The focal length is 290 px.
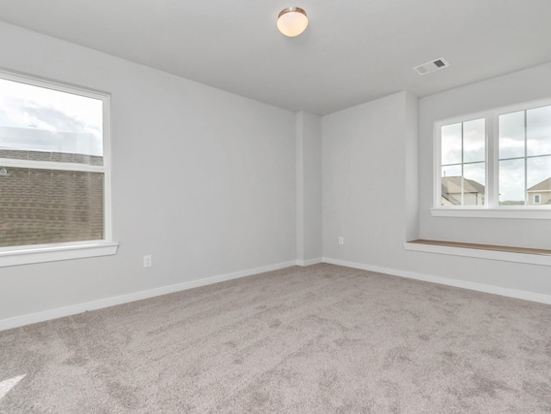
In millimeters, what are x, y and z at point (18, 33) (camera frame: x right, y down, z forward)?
(-2122, -1432, 2319)

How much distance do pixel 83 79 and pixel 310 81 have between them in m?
2.39

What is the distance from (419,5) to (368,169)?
7.60 ft

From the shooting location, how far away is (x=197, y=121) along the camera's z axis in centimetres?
345

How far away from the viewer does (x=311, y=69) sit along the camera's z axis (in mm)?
3179

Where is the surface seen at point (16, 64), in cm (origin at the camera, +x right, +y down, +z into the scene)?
(-214, -117, 232)

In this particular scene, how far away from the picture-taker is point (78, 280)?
2609 mm

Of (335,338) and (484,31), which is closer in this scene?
(335,338)

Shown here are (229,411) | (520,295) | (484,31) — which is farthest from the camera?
(520,295)

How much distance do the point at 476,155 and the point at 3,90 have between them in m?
5.01

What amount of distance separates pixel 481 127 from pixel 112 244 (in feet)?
14.6

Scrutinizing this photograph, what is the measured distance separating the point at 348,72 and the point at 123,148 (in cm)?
256

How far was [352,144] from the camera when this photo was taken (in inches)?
176

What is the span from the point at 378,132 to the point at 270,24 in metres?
2.36

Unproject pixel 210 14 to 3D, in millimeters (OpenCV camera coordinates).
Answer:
(-508, -1501, 2236)

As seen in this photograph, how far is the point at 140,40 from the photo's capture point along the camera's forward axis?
2.56 m

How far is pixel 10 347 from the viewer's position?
6.45ft

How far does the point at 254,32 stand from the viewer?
2.48 metres

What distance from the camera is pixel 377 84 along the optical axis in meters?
3.64

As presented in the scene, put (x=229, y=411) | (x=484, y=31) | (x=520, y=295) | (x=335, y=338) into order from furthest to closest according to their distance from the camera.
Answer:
(x=520, y=295) → (x=484, y=31) → (x=335, y=338) → (x=229, y=411)

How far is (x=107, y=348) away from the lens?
197 cm

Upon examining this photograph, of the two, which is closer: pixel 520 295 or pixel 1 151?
pixel 1 151

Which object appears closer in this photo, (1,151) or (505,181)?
(1,151)
